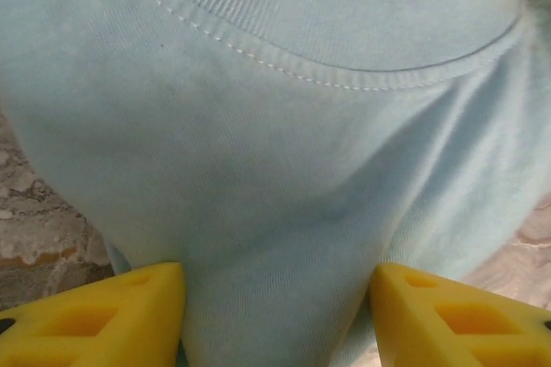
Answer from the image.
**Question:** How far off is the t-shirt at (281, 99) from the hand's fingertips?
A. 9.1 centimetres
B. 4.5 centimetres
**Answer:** B

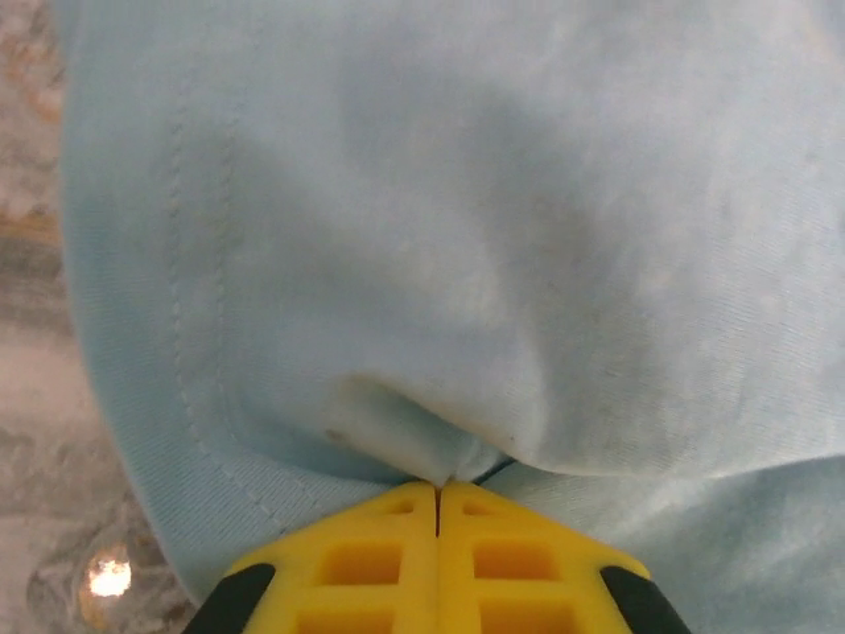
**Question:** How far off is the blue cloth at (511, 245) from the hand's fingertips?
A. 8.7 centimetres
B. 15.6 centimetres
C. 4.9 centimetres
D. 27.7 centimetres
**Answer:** C

